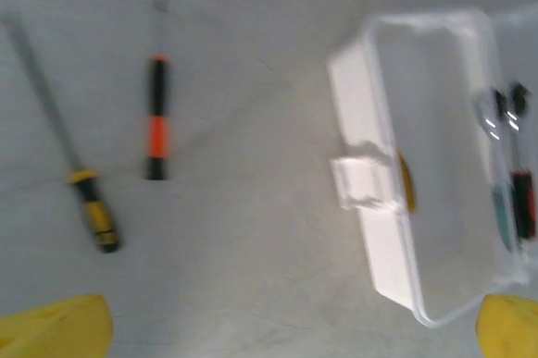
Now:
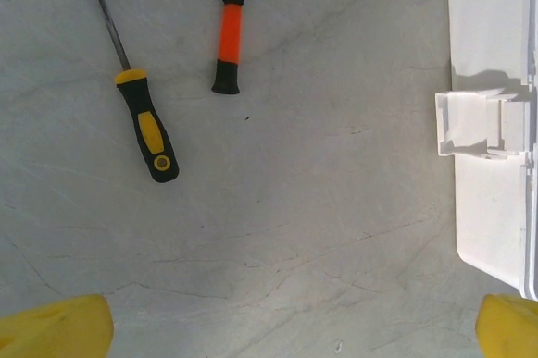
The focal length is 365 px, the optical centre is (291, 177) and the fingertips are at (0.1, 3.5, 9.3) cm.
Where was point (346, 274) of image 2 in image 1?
[276, 315]
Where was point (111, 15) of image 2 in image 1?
[64, 134]
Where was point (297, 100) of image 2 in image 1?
[217, 178]
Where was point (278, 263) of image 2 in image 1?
[213, 310]
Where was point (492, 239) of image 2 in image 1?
[391, 273]
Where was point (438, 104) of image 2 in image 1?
[334, 168]
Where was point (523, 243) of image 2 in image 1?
[408, 274]
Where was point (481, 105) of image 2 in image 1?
[362, 168]
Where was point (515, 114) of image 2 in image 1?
[381, 174]
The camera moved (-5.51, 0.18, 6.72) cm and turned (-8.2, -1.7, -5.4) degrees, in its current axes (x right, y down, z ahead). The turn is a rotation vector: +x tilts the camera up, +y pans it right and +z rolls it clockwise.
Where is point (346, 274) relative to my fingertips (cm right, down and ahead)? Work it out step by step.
Match in image 1: (276, 315)
Lens distortion: small
Corrected for the turn = (276, 315) rotated by (8.2, 1.7, 5.4) degrees = (277, 257)
Shift in x = 277 - 346 = -69 px
Pixels from centre = 277 - 291 = -14 px
Depth = (focal length · move right - pixels from centre · move ahead) / shift = (365 · (-5.51) - (-14) · 6.72) / (-69) = (-2011.15 - (-94.08)) / (-69) = -1917.07 / (-69) = 27.8 cm
Right of the camera = (x - centre x) · depth / focal length = (346 - 291) · 27.8 / 365 = 4.2 cm
Down from the camera = (y - centre y) · depth / focal length = (274 - 177) · 27.8 / 365 = 7.4 cm
Offset = (right, down, depth) - fingertips = (4.2, 7.4, 27.8) - (0.1, 3.5, 9.3) = (4.1, 3.9, 18.5) cm
Is that point where the fingertips would close? no
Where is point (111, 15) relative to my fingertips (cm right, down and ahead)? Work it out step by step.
Match in image 1: (64, 134)
Lens distortion: small
Corrected for the turn = (64, 134) rotated by (8.2, 1.7, 5.4) degrees = (79, 60)
Shift in y = 60 - 15 = 45 px
Pixels from centre = 60 - 177 = -117 px
Depth = (focal length · move down - pixels from centre · move ahead) / shift = (365 · 0.18 - (-117) · 6.72) / 45 = (65.7 - (-786.24)) / 45 = 851.94 / 45 = 18.9 cm
Right of the camera = (x - centre x) · depth / focal length = (111 - 291) · 18.9 / 365 = -9.3 cm
Down from the camera = (y - centre y) · depth / focal length = (15 - 177) · 18.9 / 365 = -8.4 cm
Offset = (right, down, depth) - fingertips = (-9.3, -8.4, 18.9) - (0.1, 3.5, 9.3) = (-9.4, -11.9, 9.6) cm
Is that point where the fingertips would close? no
